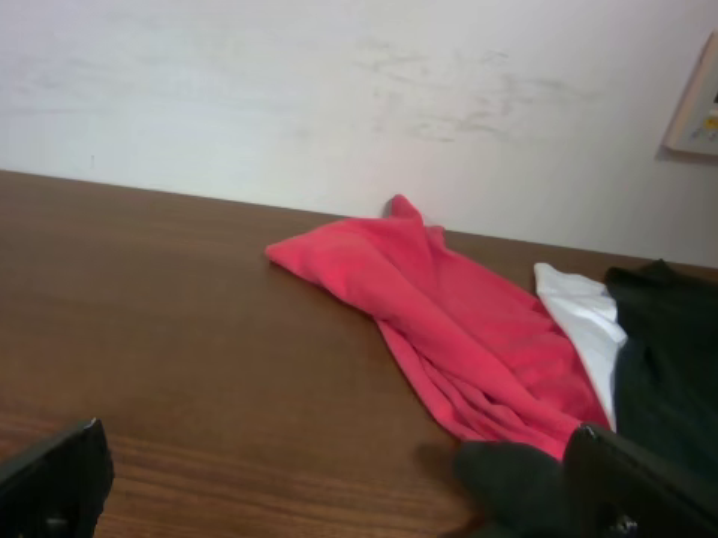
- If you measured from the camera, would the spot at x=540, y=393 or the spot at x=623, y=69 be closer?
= spot at x=540, y=393
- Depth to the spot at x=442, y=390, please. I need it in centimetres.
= 36.0
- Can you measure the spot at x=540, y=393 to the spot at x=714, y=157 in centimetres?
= 44.0
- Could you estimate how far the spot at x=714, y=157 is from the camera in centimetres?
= 59.7
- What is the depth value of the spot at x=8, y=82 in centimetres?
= 56.6
